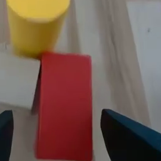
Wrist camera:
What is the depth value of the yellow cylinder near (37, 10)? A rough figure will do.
4 in.
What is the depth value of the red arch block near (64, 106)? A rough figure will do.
4 in.
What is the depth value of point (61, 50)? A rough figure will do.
6 in.
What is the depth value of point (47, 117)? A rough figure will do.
4 in.
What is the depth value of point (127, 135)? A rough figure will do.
3 in.
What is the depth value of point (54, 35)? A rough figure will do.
4 in.
